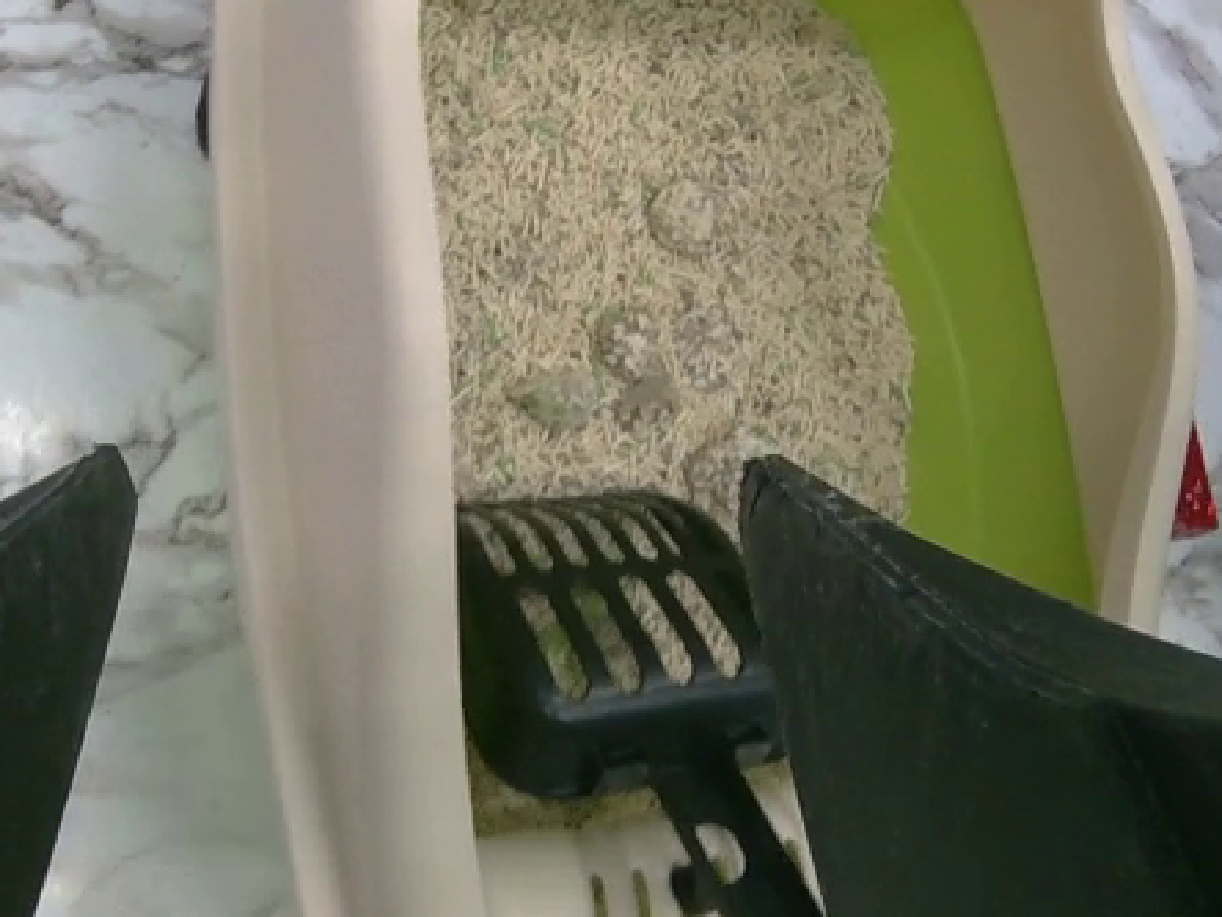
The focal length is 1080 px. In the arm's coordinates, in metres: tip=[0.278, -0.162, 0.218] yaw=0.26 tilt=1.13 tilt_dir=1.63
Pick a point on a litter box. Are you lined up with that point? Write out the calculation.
Litter box: at (320, 389)
Going straight down, the gripper lands at: (262, 525)
Gap right in the picture ~ 0.008 m
Gap up in the picture ~ 0.029 m
Picture right, in the arm's axes = (cos(yaw), sin(yaw)) = (cos(0.26), sin(0.26)) = (0.966, 0.257)
Picture up, in the arm's axes = (-sin(yaw), cos(yaw)) = (-0.257, 0.966)
Move = gap right * picture right + gap up * picture up = 0.008 * (0.966, 0.257) + 0.029 * (-0.257, 0.966) = (0.000, 0.030) m
New position = tip + move = (0.278, -0.162) + (0.000, 0.030) = (0.278, -0.132) m
Distance to move = sqrt(0.000**2 + 0.030**2) = 0.030 m
Lined up (within 0.02 m)? 0.030 >= 0.02, so no
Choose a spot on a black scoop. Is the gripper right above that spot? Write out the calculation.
Black scoop: at (595, 623)
Going straight down, the gripper lands at: (262, 525)
Gap right in the picture ~ 0.090 m
Gap up in the picture ~ -0.025 m
Picture right, in the arm's axes = (cos(yaw), sin(yaw)) = (cos(0.26), sin(0.26)) = (0.966, 0.257)
Picture up, in the arm's axes = (-sin(yaw), cos(yaw)) = (-0.257, 0.966)
Move = gap right * picture right + gap up * picture up = 0.090 * (0.966, 0.257) + (-0.025) * (-0.257, 0.966) = (0.093, -0.001) m
New position = tip + move = (0.278, -0.162) + (0.093, -0.001) = (0.371, -0.163) m
Distance to move = sqrt(0.093**2 + (-0.001)**2) = 0.093 m
Lined up (within 0.02 m)? 0.093 >= 0.02, so no
